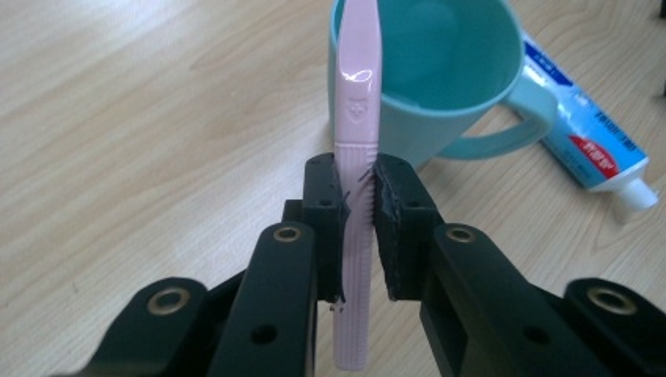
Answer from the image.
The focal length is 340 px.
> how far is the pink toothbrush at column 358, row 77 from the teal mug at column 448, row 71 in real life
0.141 meters.
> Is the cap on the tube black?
No, the cap on the tube is white.
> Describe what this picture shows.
A black gripper holds a pink toothbrush-like handle over a light wood-grain surface, with a teal mug and a blue and white tube with a red label patch nearby.
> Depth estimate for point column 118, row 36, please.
0.251 meters.
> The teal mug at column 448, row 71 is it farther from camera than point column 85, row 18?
No.
